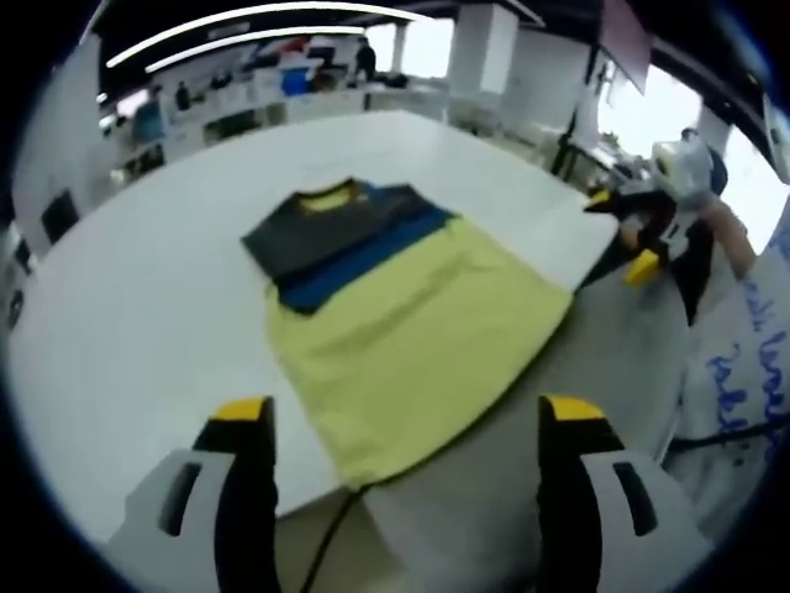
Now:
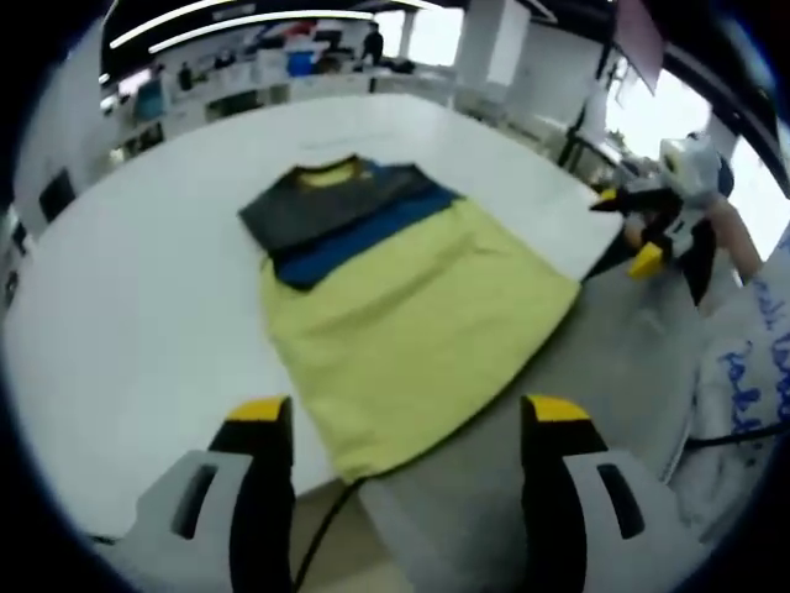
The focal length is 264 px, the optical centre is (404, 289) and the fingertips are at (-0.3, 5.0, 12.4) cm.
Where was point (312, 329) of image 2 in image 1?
[317, 349]
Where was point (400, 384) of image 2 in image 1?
[401, 397]
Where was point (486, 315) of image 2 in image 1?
[482, 329]
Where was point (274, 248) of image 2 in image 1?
[278, 275]
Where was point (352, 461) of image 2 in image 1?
[357, 469]
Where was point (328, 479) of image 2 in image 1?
[334, 487]
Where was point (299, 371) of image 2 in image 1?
[305, 387]
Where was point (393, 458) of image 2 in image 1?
[397, 465]
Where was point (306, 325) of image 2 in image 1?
[311, 346]
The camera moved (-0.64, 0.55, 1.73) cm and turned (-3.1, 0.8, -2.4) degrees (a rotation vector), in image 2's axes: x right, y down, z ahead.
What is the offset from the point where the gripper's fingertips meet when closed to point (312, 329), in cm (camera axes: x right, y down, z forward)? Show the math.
Same point in image 1: (317, 349)
Lens distortion: small
Corrected for the turn = (317, 349) rotated by (3.1, -0.8, 2.4) degrees = (312, 331)
Parallax in y = 331 - 329 = 2 px, too small to triangulate
Estimated depth ≈ 23.1 cm
Right of the camera ≈ -8.4 cm
Down from the camera ≈ 3.6 cm
From the fingertips = (right, down, depth) - fingertips = (-8.4, 3.6, 23.1) - (-0.3, 5.0, 12.4) = (-8.1, -1.4, 10.7) cm
Between the fingers? no
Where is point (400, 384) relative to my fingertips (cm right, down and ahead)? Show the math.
Same point in image 1: (401, 397)
Lens distortion: small
Corrected for the turn = (401, 397) rotated by (3.1, -0.8, 2.4) degrees = (393, 380)
Parallax in x = 393 - 400 = -7 px, too small to triangulate
Estimated depth ≈ 21.6 cm
Right of the camera ≈ -0.3 cm
Down from the camera ≈ 8.1 cm
From the fingertips = (right, down, depth) - fingertips = (-0.3, 8.1, 21.6) - (-0.3, 5.0, 12.4) = (0.0, 3.1, 9.2) cm
Between the fingers? no
